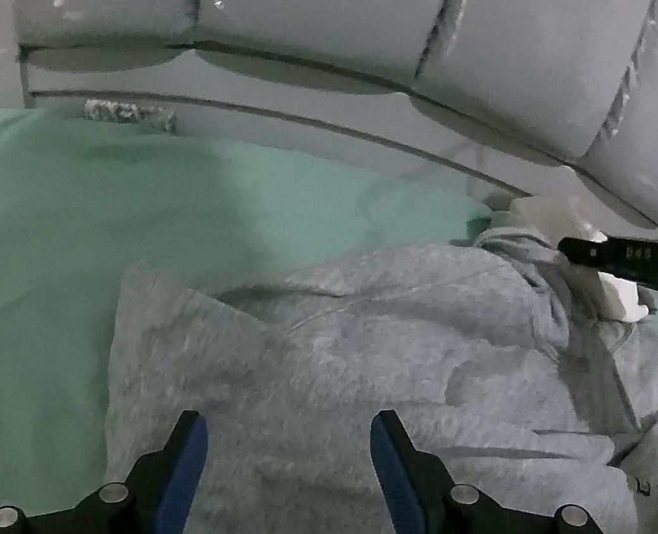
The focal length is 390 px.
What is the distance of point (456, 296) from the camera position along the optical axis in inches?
8.71

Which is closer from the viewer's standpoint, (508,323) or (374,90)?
(508,323)

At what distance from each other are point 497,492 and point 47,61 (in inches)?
17.70

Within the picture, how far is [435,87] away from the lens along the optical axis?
0.871 feet

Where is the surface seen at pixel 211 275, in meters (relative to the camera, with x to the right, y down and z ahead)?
(-0.066, 0.004, 0.215)

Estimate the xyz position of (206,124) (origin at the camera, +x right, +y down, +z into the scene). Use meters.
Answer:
(-0.100, -0.124, 0.305)

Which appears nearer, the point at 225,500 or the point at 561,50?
the point at 225,500

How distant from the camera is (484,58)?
0.24m

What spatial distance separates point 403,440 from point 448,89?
0.26 m

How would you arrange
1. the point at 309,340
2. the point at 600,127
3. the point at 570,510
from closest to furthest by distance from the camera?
the point at 570,510 < the point at 309,340 < the point at 600,127

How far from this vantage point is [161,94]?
0.28 meters

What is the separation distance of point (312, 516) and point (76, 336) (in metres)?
0.14

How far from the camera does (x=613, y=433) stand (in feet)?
0.72

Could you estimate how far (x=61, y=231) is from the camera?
202mm

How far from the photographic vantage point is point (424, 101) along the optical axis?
282 mm

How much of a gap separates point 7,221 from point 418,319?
0.896ft

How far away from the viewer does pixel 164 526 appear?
0.206 feet
